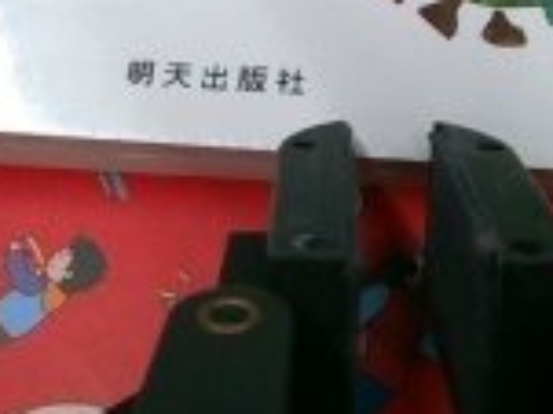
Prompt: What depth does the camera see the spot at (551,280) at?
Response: 6.7 cm

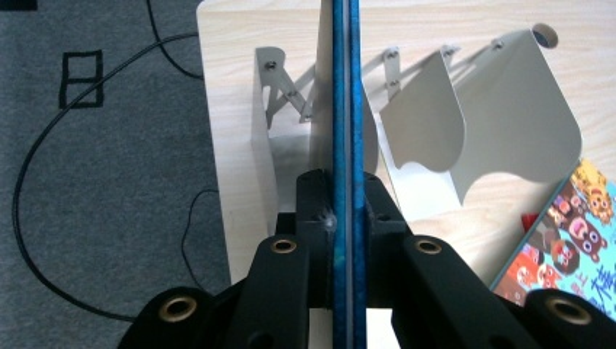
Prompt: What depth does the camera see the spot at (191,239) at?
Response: 93.8 cm

